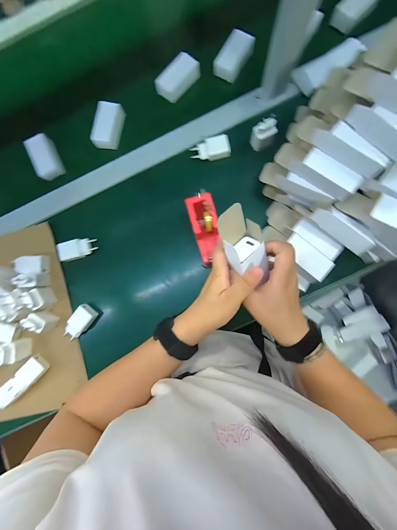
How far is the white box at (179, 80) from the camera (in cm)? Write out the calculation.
Opposite edges: (195, 59), (160, 96)
Physical span ≈ 11.2 cm
Span in the image = √((195 - 160)² + (96 - 59)²) = 51 px
Focal length ≈ 230 px
Depth = focal length × physical span / span in the image = 230 × 11.2 / 51 = 50.5 cm
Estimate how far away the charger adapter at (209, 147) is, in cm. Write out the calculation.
Opposite edges: (191, 156), (230, 146)
Physical span ≈ 8.6 cm
Span in the image = √((230 - 191)² + (156 - 146)²) = 40 px
Depth = focal length × physical span / span in the image = 230 × 8.6 / 40 = 49.5 cm
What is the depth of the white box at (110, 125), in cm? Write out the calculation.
Opposite edges: (113, 102), (102, 149)
Physical span ≈ 10.9 cm
Span in the image = √((113 - 102)² + (149 - 102)²) = 48 px
Depth = focal length × physical span / span in the image = 230 × 10.9 / 48 = 52.2 cm
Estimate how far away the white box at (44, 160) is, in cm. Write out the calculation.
Opposite edges: (34, 135), (54, 179)
Physical span ≈ 11.0 cm
Span in the image = √((54 - 34)² + (179 - 135)²) = 48 px
Depth = focal length × physical span / span in the image = 230 × 11.0 / 48 = 52.7 cm
